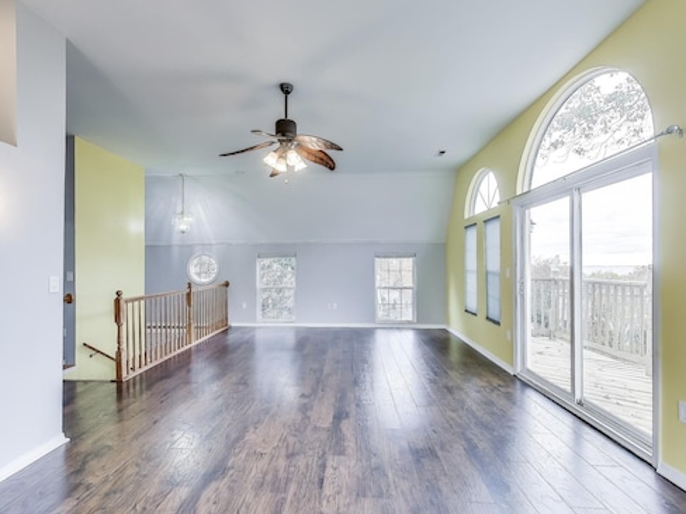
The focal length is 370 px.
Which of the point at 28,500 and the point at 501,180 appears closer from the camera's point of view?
the point at 28,500

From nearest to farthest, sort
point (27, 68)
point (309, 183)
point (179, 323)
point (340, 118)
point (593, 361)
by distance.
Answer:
1. point (27, 68)
2. point (593, 361)
3. point (340, 118)
4. point (179, 323)
5. point (309, 183)

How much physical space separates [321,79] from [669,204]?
2.63 m

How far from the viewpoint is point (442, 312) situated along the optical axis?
7826 mm

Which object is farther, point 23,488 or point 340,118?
point 340,118

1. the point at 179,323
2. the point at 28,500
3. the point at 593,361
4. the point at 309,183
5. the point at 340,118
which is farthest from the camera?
the point at 309,183

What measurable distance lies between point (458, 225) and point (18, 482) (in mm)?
6523

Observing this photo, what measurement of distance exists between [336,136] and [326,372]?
2941 mm

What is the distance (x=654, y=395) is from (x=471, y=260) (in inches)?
154

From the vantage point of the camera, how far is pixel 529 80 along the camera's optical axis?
11.0 feet

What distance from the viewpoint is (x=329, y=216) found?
24.5 feet

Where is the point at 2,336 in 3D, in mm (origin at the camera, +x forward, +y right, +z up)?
(2128, -2082, -485)

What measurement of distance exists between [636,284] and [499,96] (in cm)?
207

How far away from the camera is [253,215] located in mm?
7407

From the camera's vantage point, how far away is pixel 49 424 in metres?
2.44

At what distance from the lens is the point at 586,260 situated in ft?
10.5

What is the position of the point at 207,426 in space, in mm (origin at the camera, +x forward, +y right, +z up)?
(2861, -1096, -1364)

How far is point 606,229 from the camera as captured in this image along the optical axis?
2.98 m

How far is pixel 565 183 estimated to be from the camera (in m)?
3.32

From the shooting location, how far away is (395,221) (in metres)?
7.52

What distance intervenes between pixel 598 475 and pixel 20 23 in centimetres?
460

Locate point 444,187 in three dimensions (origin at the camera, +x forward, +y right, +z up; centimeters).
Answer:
(695, 188, 129)

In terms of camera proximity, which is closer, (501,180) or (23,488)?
(23,488)
